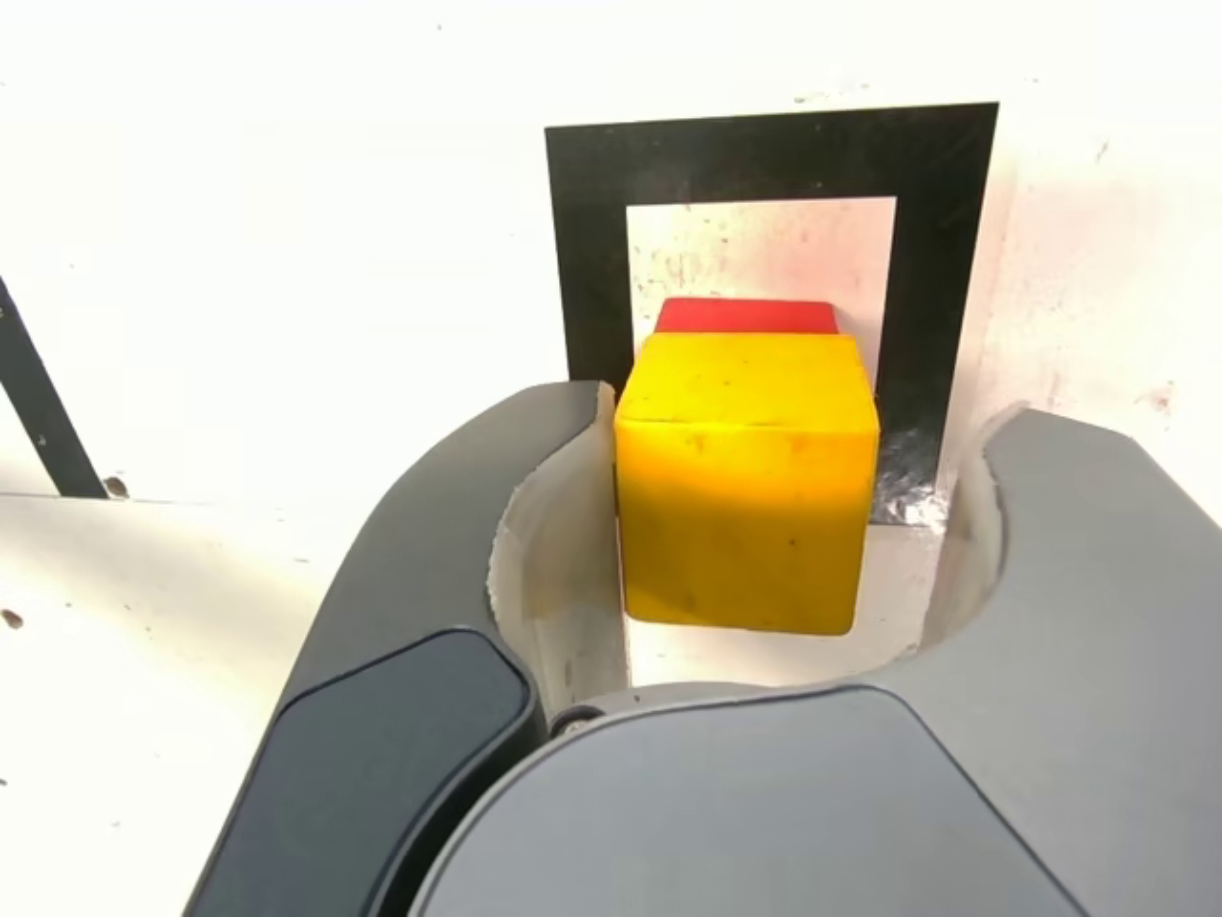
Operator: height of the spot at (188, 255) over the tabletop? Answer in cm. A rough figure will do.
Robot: About 0 centimeters.
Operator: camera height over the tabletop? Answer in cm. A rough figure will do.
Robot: About 18 centimeters.
